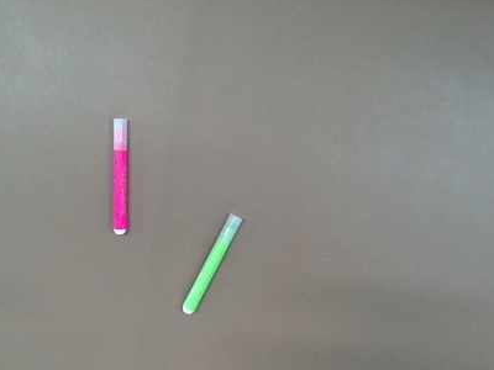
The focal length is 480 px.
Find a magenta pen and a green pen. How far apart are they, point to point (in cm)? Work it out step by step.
Magenta pen: pixel (120, 123), depth ≈ 53.6 cm
Green pen: pixel (208, 271), depth ≈ 57.0 cm
Offset in the image plane ≈ 19.5 cm
Depth offset = 57.0 - 53.6 = 3.4 cm
Total distance = √(offset in the image plane² + depth offset²) = √(19.5² + 3.4²) = 19.8 cm
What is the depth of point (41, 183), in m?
0.56
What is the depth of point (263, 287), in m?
0.58
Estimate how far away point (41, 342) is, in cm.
60.8
